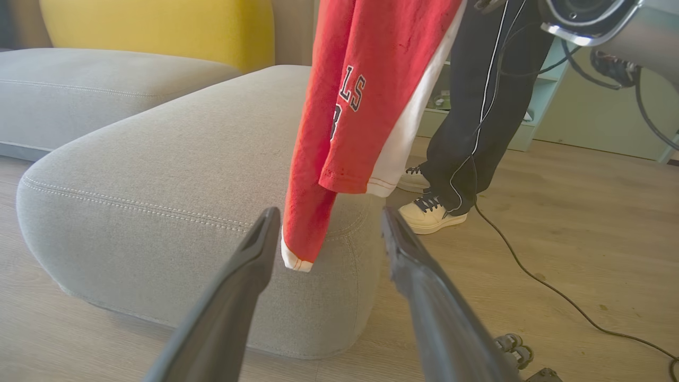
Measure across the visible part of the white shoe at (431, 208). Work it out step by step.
Physical span ~ 13.6 cm
Edges: (426, 193), (439, 230)
Apparent span = sqrt((439 - 426)**2 + (230 - 193)**2) = 39 px
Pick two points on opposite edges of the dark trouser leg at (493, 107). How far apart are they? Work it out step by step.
Physical span ~ 21.6 cm
Edges: (451, 93), (522, 117)
Apparent span = sqrt((522 - 451)**2 + (117 - 93)**2) = 75 px
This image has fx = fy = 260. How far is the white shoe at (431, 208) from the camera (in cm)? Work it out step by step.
Depth = focal length * physical span / apparent span = 260 * 13.6 / 39 = 90.7 cm
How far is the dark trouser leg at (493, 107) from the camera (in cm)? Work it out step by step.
Depth = focal length * physical span / apparent span = 260 * 21.6 / 75 = 74.9 cm
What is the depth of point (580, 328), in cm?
63.1
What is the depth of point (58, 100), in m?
0.702
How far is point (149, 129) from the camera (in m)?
0.465
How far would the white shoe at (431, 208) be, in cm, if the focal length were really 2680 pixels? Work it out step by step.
Depth = focal length * physical span / apparent span = 2680 * 13.6 / 39 = 934.6 cm
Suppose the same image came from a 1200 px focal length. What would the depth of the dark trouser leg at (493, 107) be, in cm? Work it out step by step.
Depth = focal length * physical span / apparent span = 1200 * 21.6 / 75 = 345.6 cm
